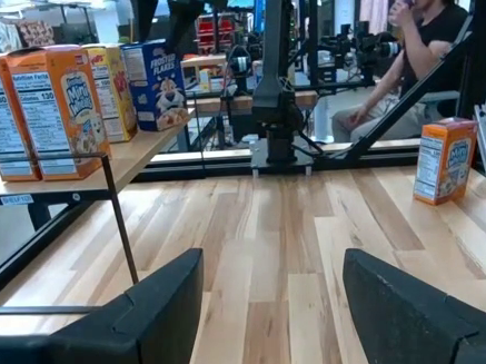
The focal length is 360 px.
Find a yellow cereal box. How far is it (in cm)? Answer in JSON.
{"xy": [106, 57], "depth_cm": 44.4}
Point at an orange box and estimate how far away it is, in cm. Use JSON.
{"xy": [55, 84], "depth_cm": 32.4}
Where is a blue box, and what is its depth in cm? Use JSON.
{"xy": [156, 77], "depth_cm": 51.7}
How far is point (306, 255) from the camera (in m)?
0.470
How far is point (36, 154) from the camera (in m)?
0.353
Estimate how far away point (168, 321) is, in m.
0.071
